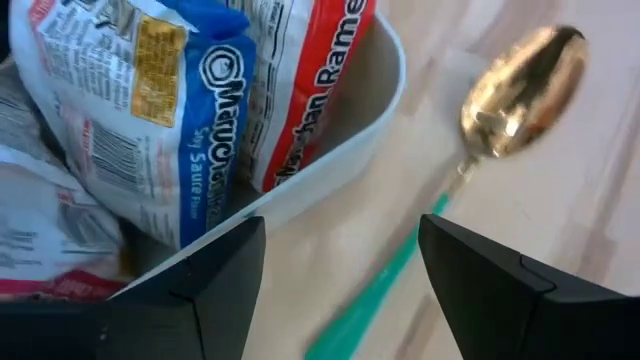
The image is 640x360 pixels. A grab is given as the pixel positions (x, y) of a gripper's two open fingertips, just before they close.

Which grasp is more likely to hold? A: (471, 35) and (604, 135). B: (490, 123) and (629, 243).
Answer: A

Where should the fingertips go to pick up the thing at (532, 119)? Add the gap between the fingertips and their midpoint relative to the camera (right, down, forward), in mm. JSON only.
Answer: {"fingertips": [[468, 63], [569, 143]], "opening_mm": 62, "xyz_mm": [100, -38, 163]}

